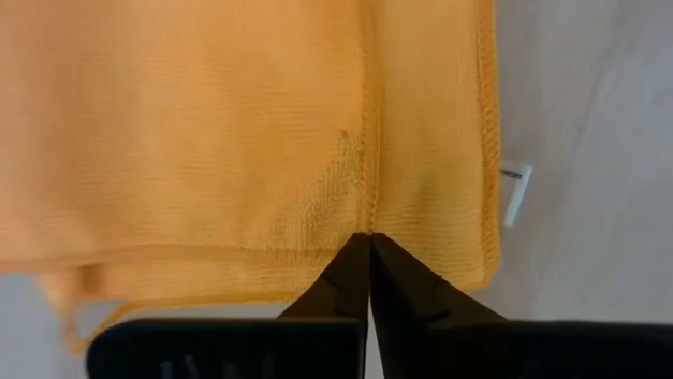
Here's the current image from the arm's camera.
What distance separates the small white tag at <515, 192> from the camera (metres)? 0.115
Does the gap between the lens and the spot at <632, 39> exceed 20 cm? No.
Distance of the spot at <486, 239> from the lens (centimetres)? 11.4
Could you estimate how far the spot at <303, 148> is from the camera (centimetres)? 11.7
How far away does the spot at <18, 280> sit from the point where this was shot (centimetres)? 14.4
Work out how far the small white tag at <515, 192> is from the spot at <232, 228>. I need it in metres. 0.098
